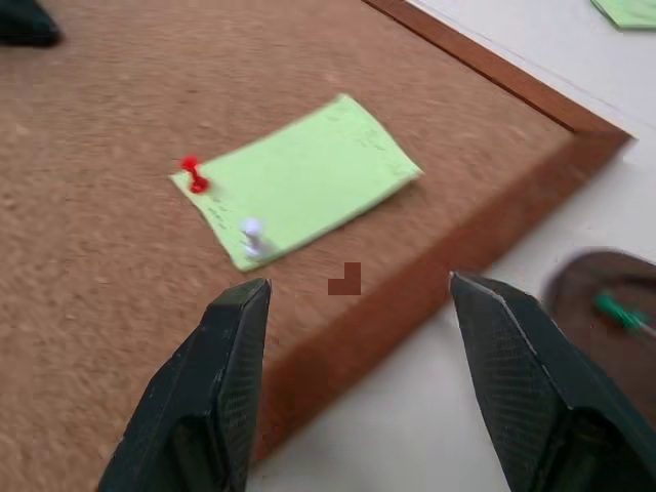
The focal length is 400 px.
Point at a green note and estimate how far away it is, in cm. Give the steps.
Location: (320, 171)
Edges: (209, 224), (390, 137)
Size in the image = sqrt((390 - 209)**2 + (224 - 137)**2) = 201 px
Real size ~ 8.3 cm
Distance from the camera = focal length * real size / size in the image = 400 * 8.3 / 201 = 16.5 cm
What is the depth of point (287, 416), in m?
0.11
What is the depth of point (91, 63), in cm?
19.0
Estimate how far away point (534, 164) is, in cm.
16.5
